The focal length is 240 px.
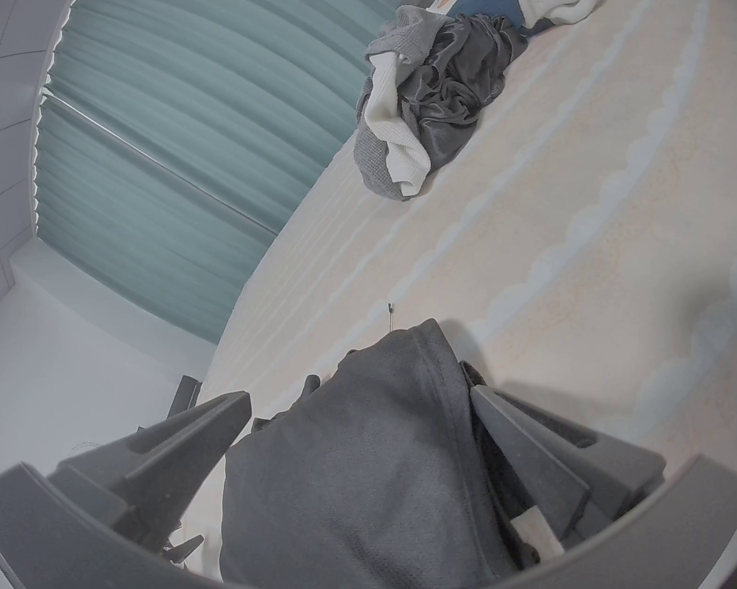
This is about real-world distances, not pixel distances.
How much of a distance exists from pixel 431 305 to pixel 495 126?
0.591 ft

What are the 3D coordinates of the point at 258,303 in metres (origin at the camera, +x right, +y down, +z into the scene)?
(-0.334, 0.032, 0.705)

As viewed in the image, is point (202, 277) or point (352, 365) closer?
point (352, 365)

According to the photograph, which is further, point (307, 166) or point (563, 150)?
point (307, 166)

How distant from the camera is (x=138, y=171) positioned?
1153 millimetres

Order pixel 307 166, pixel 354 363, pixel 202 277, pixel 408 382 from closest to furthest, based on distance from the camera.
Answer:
pixel 408 382
pixel 354 363
pixel 307 166
pixel 202 277

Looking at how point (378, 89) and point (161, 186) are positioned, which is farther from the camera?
point (161, 186)

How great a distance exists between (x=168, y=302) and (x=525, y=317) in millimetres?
2699

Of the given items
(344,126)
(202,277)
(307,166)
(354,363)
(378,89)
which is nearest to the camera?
(354,363)

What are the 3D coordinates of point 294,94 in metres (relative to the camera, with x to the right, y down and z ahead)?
(-0.413, -1.136, 1.086)

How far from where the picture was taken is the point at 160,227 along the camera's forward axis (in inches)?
57.53

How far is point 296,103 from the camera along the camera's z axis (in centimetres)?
111.9

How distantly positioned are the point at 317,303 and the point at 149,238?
6.908 ft

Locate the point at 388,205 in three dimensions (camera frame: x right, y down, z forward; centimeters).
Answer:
(2.6, -10.9, 28.7)

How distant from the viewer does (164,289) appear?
181.6cm

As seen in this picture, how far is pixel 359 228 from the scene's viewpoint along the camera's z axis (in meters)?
0.33

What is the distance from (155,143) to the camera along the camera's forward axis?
106.9 cm

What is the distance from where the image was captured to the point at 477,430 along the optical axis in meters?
0.09

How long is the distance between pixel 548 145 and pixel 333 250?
0.30 meters

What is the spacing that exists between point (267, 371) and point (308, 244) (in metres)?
0.29

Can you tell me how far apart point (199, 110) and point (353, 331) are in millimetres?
1708

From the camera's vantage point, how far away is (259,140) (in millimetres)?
1227

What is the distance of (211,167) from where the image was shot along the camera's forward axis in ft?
4.19
